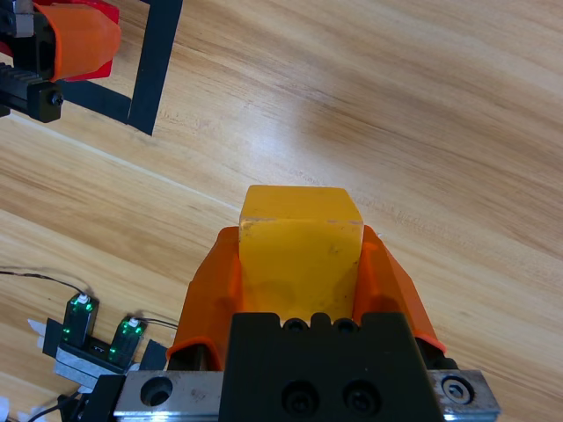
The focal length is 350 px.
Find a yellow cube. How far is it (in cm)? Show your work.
Position in the image: (302, 233)
Opposite edges: (239, 251), (359, 255)
Apparent size = √((359 - 239)² + (255 - 251)²) = 120 px
Real size ≈ 4.3 cm
Depth = focal length · real size / apparent size = 350 · 4.3 / 120 = 12.5 cm
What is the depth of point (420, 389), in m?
0.067
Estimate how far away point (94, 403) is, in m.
0.075
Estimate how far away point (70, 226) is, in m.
0.298
